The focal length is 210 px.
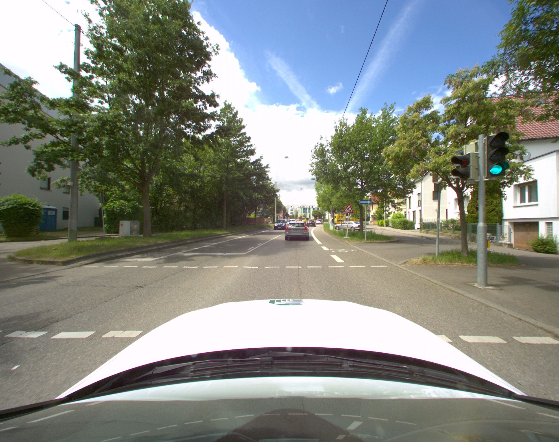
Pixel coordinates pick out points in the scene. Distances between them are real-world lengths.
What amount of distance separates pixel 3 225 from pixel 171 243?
11.0 metres

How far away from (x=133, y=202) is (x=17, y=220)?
21.9ft

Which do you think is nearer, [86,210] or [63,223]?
[63,223]

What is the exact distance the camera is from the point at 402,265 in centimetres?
678

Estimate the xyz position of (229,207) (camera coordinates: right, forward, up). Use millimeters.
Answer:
(-7716, 29899, 1775)

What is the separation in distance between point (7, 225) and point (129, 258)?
11764 mm

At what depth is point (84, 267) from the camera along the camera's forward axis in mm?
7100

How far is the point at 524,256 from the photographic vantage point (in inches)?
355

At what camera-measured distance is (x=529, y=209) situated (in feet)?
46.4

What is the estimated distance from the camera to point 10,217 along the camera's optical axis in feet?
43.5

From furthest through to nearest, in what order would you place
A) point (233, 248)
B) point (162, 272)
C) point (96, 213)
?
point (96, 213) > point (233, 248) > point (162, 272)

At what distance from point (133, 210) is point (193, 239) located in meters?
7.66

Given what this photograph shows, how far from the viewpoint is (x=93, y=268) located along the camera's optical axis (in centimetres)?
696

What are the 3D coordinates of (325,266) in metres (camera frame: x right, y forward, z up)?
(1.39, 6.90, -1.53)

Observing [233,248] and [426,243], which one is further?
[426,243]

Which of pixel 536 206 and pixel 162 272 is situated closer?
pixel 162 272

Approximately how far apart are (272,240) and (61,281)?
36.8 feet

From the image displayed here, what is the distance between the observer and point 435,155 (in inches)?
264

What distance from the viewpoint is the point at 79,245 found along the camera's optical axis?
9.60m

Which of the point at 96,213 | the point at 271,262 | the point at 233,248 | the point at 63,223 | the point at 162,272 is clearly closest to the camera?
the point at 162,272

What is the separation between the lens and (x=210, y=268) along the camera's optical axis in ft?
22.1

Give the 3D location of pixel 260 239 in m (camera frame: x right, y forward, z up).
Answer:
(-1.86, 16.70, -1.58)

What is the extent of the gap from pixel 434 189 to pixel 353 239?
22.5 feet
